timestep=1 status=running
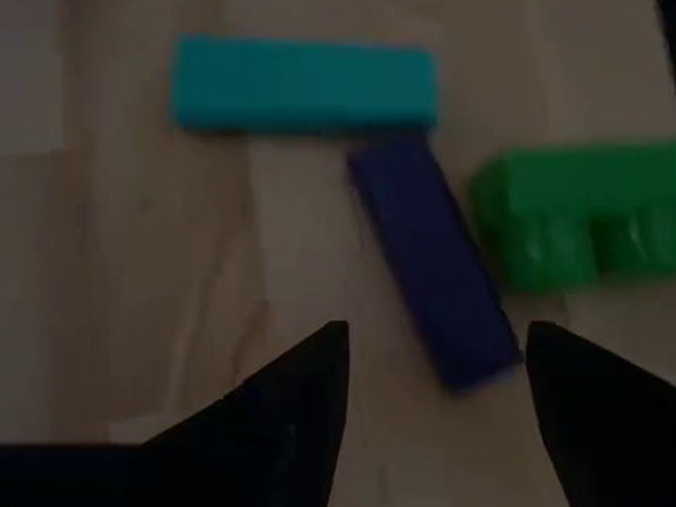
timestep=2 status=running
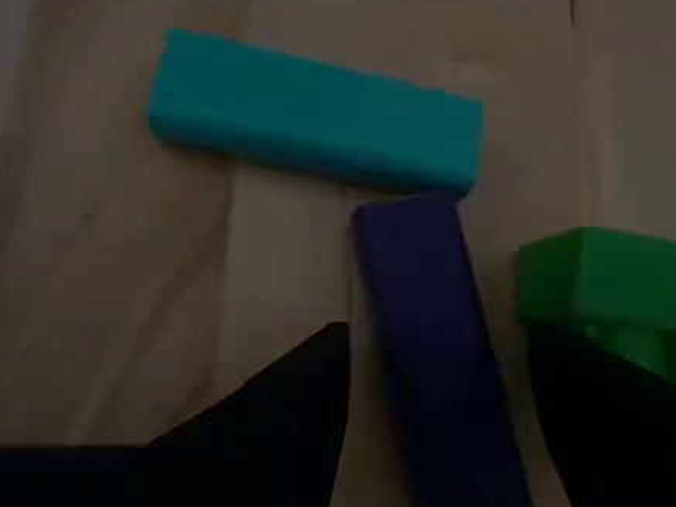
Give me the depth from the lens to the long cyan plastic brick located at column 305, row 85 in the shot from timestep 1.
The long cyan plastic brick located at column 305, row 85 in the shot from timestep 1 appears at a camera distance of 14.7 cm.
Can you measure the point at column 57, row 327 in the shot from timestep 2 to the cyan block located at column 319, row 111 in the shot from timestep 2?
As the crow flies, the point at column 57, row 327 in the shot from timestep 2 to the cyan block located at column 319, row 111 in the shot from timestep 2 is 7.5 cm.
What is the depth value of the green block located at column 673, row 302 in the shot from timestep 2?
The green block located at column 673, row 302 in the shot from timestep 2 has a depth from the camera of 9.5 cm.
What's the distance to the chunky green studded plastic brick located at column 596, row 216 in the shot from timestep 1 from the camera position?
The chunky green studded plastic brick located at column 596, row 216 in the shot from timestep 1 sits 13.0 cm from the camera.
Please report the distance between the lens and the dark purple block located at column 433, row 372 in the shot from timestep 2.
In camera coordinates, the dark purple block located at column 433, row 372 in the shot from timestep 2 has a depth of 10.6 cm.
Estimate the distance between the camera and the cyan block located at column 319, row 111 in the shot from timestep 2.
The photo places the cyan block located at column 319, row 111 in the shot from timestep 2 at a depth of 11.7 cm.
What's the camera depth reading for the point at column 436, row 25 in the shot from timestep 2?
The camera's distance to the point at column 436, row 25 in the shot from timestep 2 comes out to 14.1 cm.
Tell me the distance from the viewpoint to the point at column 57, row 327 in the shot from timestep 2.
The depth of the point at column 57, row 327 in the shot from timestep 2 is 11.6 cm.
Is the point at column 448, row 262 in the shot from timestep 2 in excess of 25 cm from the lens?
No
